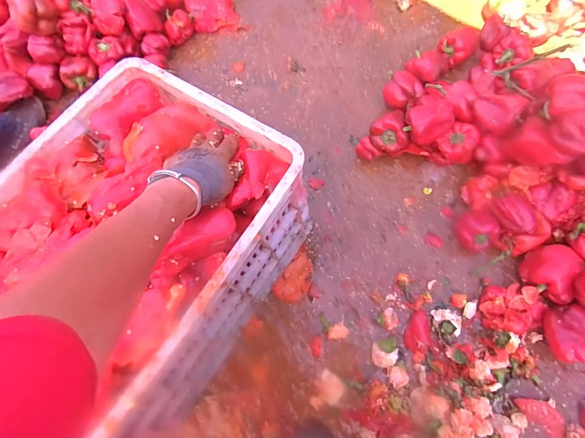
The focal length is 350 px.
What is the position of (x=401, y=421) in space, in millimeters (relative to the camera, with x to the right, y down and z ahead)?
(195, 361, 610)

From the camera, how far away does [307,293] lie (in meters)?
0.718

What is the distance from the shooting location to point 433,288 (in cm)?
69.4

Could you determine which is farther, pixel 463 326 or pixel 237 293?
pixel 463 326

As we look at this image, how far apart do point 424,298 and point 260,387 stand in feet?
1.180

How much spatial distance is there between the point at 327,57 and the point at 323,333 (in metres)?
0.699

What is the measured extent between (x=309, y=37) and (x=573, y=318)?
893 millimetres

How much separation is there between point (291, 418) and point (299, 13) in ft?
3.324

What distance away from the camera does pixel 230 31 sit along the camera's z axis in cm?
99.6

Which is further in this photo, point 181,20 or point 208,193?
point 181,20

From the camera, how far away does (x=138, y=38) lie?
949mm

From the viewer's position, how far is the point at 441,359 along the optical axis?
0.647 meters

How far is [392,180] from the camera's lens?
2.575 feet

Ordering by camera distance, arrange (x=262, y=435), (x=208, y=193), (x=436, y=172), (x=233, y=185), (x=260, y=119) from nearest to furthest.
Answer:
(x=208, y=193) < (x=233, y=185) < (x=262, y=435) < (x=436, y=172) < (x=260, y=119)

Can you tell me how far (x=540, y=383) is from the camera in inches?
24.23

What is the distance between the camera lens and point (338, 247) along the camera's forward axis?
0.749 meters

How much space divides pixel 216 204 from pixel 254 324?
0.339 meters

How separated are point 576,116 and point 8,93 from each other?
119.9 centimetres

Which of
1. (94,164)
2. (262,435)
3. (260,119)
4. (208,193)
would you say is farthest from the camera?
(260,119)

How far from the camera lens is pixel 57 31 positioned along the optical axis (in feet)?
2.966

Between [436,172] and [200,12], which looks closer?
[436,172]

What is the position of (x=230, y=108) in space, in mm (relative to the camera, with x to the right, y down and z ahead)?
(-90, -166, 540)

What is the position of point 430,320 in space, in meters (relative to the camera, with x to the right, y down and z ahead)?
(0.272, 0.200, 0.669)
